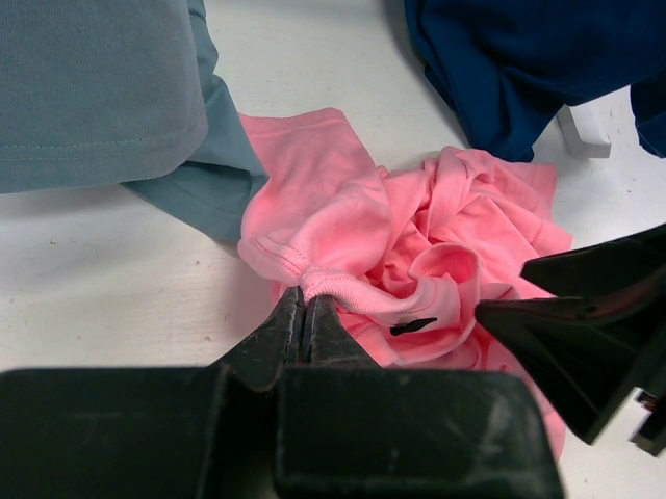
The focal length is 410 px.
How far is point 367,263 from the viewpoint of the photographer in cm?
24.4

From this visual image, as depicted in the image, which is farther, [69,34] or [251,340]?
[69,34]

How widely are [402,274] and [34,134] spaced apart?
23.0cm

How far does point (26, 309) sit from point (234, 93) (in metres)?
0.23

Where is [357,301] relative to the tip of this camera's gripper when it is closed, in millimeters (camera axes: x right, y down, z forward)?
(17, 1, 3)

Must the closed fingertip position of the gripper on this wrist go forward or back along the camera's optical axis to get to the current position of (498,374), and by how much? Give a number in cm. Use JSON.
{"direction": "back", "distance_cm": 11.5}

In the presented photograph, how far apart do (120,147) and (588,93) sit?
373 millimetres

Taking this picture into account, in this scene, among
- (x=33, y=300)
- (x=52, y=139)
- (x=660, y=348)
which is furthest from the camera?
(x=33, y=300)

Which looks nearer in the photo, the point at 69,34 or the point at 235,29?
the point at 69,34

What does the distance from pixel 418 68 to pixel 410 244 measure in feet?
0.74

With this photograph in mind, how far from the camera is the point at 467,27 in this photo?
0.39 meters

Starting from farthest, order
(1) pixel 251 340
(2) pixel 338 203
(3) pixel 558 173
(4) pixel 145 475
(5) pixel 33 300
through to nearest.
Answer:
1. (3) pixel 558 173
2. (5) pixel 33 300
3. (2) pixel 338 203
4. (1) pixel 251 340
5. (4) pixel 145 475

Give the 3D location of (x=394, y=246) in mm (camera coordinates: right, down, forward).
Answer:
(53, -5, 309)

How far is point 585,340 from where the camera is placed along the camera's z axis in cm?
16.1

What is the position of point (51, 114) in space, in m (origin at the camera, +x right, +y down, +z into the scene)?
(-0.105, -0.053, 0.154)

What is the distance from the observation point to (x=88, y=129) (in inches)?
6.63

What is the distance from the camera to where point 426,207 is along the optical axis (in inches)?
12.27

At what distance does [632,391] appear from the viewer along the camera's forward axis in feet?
0.48

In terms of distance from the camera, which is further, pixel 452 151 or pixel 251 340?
pixel 452 151

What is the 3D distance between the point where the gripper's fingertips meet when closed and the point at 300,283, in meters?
0.008

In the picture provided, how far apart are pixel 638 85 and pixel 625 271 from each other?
0.27 meters

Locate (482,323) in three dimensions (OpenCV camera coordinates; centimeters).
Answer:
(8.2, 3.7, 21.2)

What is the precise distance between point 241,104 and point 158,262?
15.6 centimetres

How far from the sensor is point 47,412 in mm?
32

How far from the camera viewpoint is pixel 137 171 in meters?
0.20

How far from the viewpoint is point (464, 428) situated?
0.103ft

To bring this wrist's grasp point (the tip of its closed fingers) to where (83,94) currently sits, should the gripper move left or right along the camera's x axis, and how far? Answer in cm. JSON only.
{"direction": "left", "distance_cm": 8.8}
